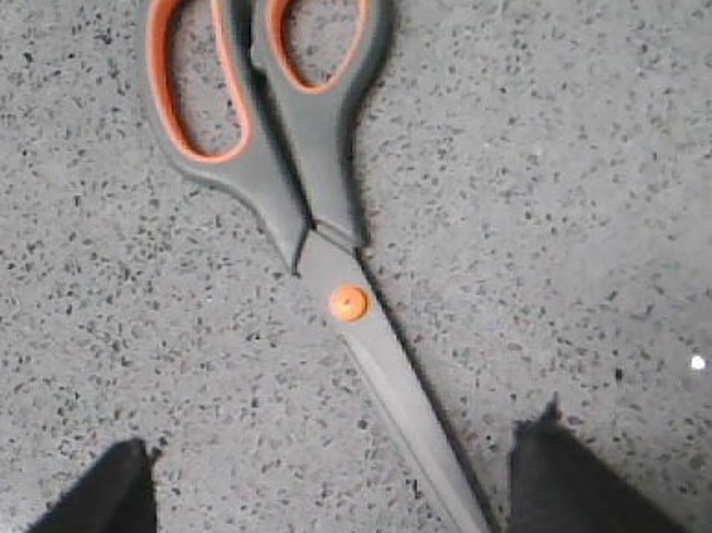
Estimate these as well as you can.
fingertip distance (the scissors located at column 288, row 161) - 16 centimeters
